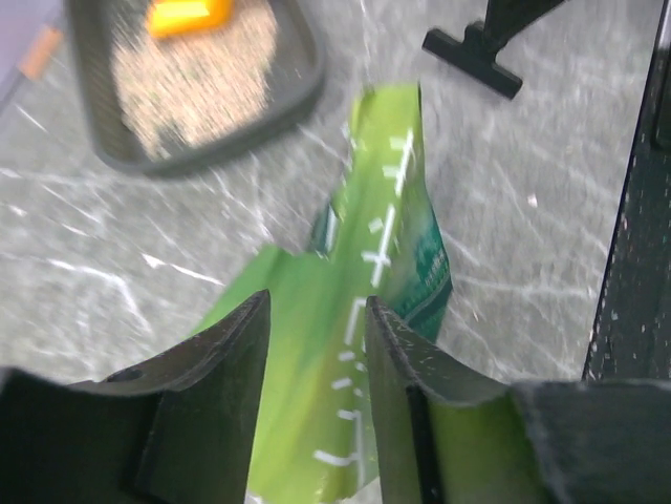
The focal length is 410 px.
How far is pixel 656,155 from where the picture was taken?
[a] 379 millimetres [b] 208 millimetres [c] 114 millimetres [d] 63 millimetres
a
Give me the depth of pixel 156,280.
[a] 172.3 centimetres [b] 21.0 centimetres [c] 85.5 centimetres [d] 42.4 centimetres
d
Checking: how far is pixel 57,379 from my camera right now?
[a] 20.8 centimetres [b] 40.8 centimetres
b
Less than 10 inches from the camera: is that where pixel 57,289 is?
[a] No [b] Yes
a
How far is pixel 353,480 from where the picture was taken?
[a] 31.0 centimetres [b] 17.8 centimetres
b
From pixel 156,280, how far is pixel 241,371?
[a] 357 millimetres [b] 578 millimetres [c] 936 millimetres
a
